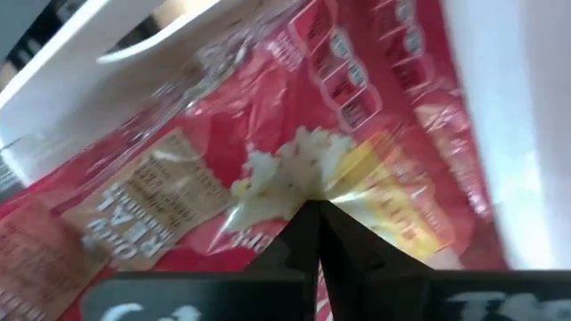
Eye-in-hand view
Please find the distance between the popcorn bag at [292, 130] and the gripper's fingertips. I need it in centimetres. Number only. 3.3
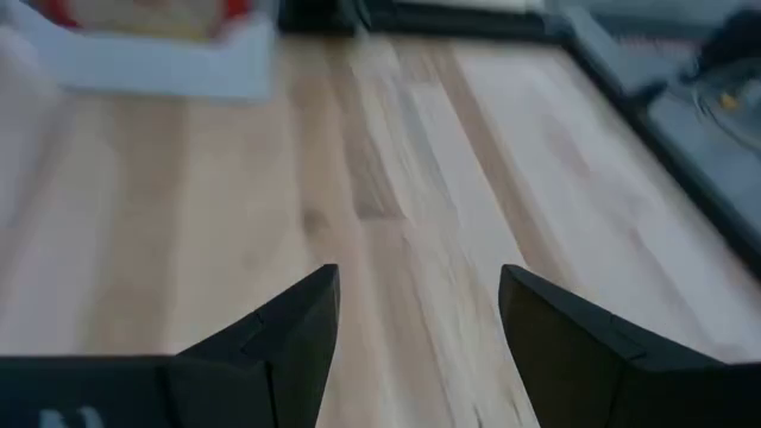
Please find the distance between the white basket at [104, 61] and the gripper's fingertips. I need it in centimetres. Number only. 35.6
